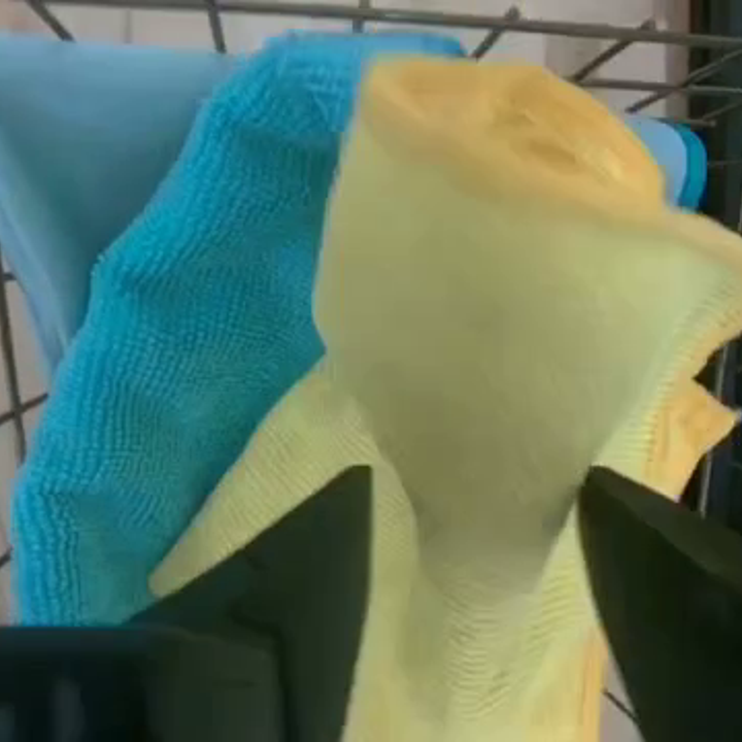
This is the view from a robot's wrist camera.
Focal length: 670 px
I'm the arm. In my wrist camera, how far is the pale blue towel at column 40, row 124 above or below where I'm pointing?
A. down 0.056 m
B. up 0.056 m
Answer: B.
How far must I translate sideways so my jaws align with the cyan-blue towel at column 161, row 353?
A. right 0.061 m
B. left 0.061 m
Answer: B.
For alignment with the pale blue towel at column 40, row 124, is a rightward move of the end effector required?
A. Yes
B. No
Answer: B.
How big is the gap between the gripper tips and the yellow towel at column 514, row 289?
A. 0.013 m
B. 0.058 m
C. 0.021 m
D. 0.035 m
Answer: D.
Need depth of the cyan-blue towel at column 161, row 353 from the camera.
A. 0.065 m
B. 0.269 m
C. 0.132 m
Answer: C.
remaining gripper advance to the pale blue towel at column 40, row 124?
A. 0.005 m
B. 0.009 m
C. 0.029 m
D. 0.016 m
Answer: C.
